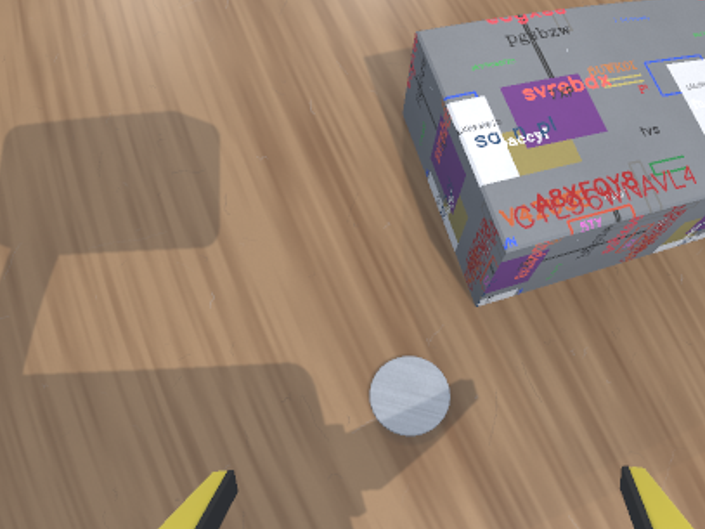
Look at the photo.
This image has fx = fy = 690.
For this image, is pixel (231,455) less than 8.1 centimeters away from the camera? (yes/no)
No
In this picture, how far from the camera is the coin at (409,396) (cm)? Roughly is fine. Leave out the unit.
20
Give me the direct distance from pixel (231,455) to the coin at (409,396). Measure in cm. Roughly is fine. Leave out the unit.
5
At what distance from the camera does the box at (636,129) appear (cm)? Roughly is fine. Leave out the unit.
18
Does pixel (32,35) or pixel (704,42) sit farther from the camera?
pixel (32,35)
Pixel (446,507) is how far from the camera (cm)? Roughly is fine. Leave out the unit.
19
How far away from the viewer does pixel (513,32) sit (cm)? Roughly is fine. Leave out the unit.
19
